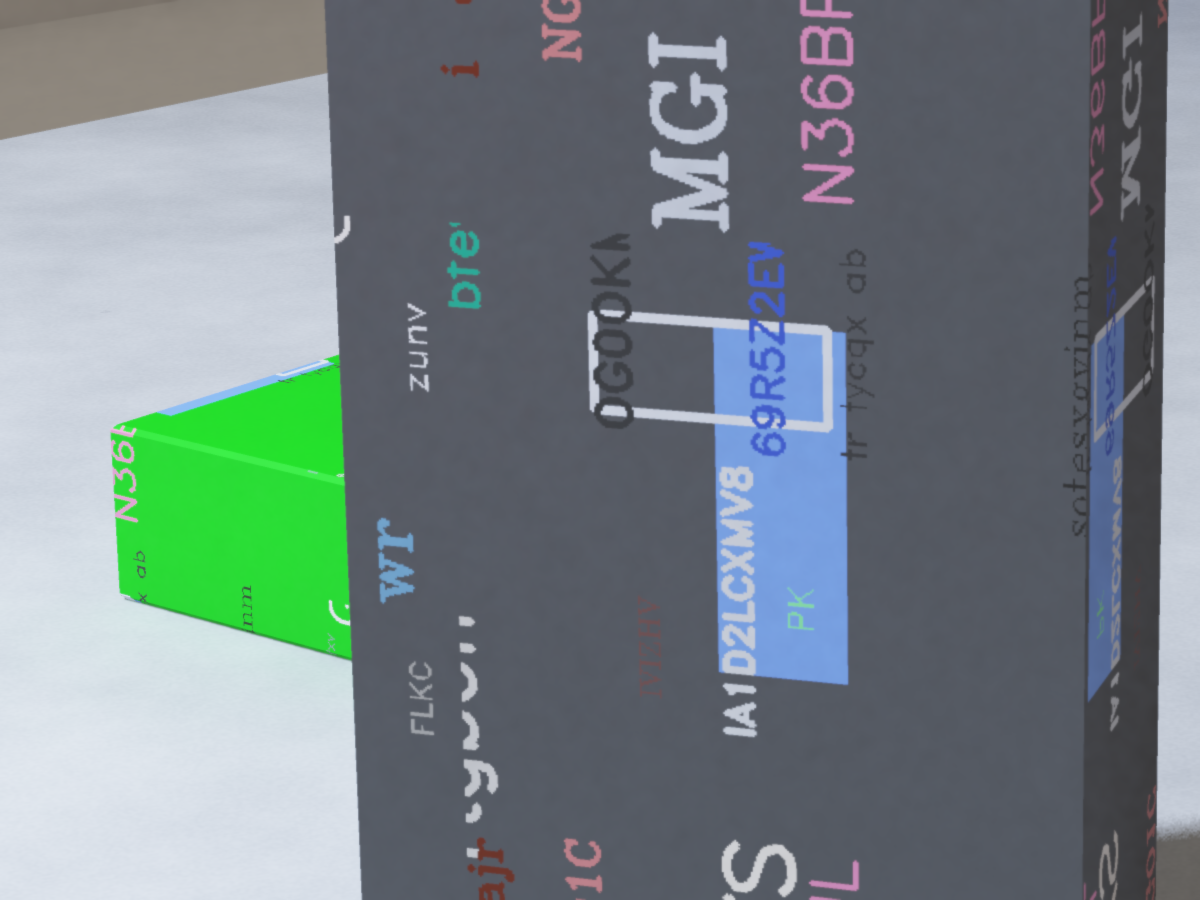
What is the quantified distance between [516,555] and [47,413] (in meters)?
0.299

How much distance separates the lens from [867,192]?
18.76 inches

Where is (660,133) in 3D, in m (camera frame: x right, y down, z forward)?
(0.007, -0.034, 0.483)

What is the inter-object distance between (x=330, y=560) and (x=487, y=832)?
0.145m

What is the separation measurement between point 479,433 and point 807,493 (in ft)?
0.128

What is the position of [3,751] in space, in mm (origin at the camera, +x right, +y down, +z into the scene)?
(-84, 42, 624)

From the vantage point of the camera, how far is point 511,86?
0.487 meters

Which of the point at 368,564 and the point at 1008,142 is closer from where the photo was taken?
the point at 1008,142

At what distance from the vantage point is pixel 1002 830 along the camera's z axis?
0.492 m

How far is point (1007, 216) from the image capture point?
47.2 centimetres

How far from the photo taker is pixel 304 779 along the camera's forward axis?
0.611m

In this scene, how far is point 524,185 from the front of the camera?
0.490 m

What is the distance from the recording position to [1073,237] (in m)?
0.470

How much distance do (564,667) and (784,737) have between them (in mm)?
27

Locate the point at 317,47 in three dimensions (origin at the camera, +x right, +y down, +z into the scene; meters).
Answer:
(-0.262, -0.374, 4.115)

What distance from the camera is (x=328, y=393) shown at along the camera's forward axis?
69.3 centimetres

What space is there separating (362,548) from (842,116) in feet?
0.260

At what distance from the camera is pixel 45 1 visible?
425.8 cm
